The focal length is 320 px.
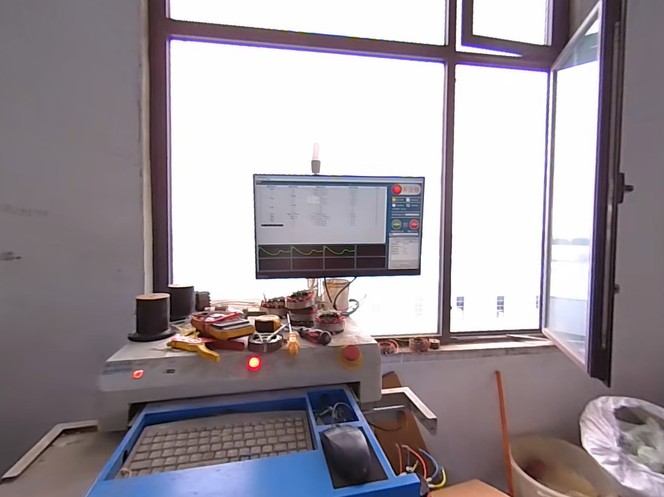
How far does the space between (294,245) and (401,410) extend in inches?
20.04

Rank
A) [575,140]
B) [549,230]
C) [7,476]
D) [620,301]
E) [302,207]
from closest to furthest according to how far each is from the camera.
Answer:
[7,476] < [302,207] < [575,140] < [549,230] < [620,301]

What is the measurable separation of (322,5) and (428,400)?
80.57 inches

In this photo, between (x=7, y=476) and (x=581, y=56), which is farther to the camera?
(x=581, y=56)

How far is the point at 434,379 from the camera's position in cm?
152.1

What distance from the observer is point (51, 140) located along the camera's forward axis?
1.547 m

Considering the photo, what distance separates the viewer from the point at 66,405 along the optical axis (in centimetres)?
164.2

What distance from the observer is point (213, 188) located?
63.43 inches

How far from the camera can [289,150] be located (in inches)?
69.30

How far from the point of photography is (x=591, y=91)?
4.232ft

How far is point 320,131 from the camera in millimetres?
1761

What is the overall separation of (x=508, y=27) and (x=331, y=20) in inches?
37.38

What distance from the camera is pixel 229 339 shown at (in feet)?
2.431

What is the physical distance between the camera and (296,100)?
5.641 ft

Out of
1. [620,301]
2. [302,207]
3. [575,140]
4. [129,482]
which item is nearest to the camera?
[129,482]

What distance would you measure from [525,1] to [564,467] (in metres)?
2.303

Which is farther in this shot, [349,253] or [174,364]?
[349,253]

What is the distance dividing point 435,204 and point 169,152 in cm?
131.5

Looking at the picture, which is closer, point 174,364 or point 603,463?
point 174,364

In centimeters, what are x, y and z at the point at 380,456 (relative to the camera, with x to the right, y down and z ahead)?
(7.8, 33.2, 51.1)

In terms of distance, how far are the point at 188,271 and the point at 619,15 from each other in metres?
1.992

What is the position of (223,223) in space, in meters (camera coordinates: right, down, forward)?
(-0.560, -0.128, 1.654)

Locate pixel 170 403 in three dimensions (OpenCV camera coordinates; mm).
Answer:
(-325, 315, 658)
